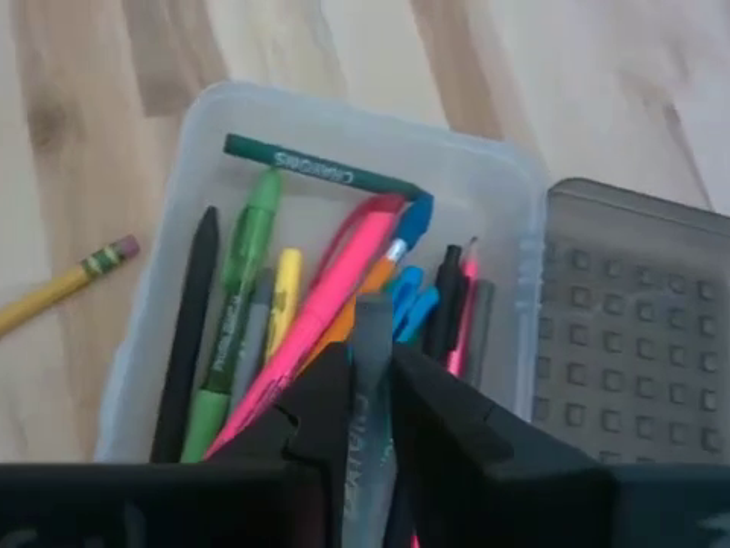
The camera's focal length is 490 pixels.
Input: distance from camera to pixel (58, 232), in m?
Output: About 0.176 meters.
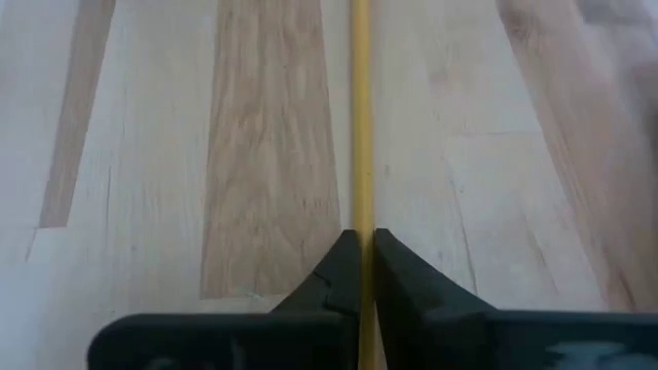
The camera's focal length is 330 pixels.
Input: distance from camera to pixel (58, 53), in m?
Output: About 0.114 meters.
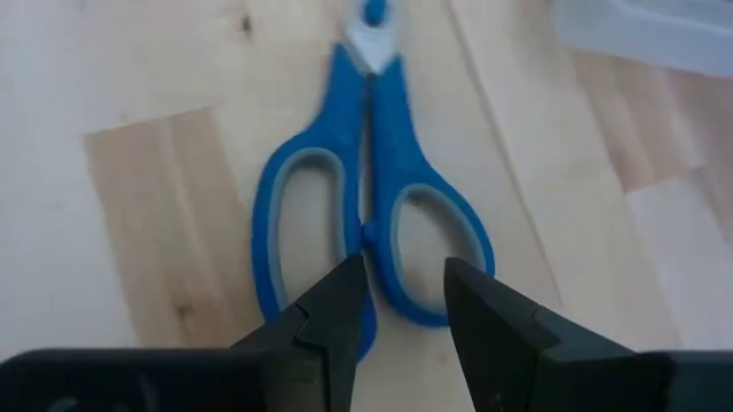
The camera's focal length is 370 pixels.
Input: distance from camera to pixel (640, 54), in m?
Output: About 0.143 meters.
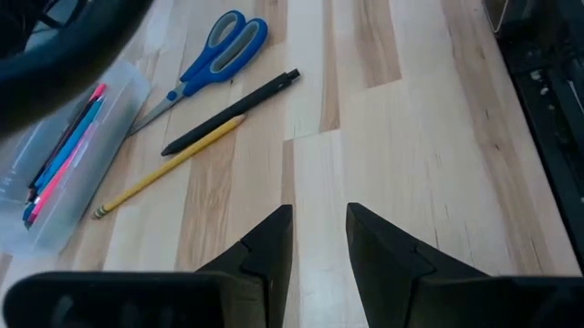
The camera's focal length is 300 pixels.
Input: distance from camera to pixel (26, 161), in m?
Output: About 0.345 meters.
